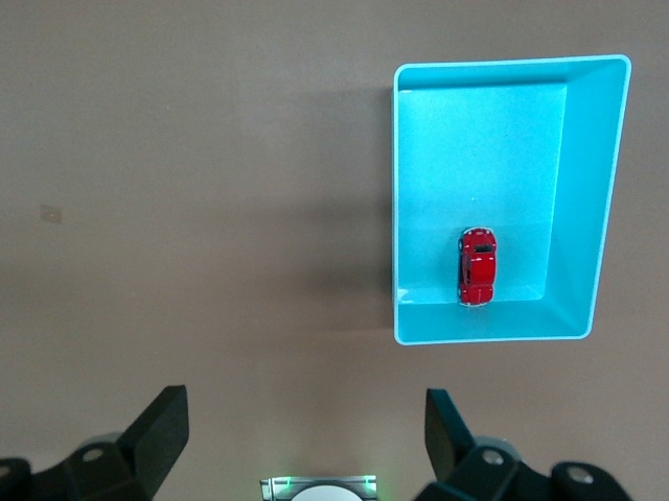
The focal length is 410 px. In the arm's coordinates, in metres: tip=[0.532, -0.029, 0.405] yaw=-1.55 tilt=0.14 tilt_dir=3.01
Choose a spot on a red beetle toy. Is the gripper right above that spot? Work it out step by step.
Red beetle toy: at (478, 264)
Going straight down, the gripper lands at: (332, 221)
Error right in the image ~ 0.193 m
Error up in the image ~ -0.053 m
Image right, in the arm's axes = (cos(yaw), sin(yaw)) = (cos(-1.55), sin(-1.55)) = (0.021, -1.000)
Image up, in the arm's axes = (-sin(yaw), cos(yaw)) = (1.000, 0.021)
Move = error right * image right + error up * image up = 0.193 * (0.021, -1.000) + (-0.053) * (1.000, 0.021) = (-0.049, -0.194) m
New position = tip + move = (0.532, -0.029) + (-0.049, -0.194) = (0.483, -0.223) m
Distance to move = sqrt((-0.049)**2 + (-0.194)**2) = 0.200 m
Lined up (within 0.02 m)? 0.200 >= 0.02, so no
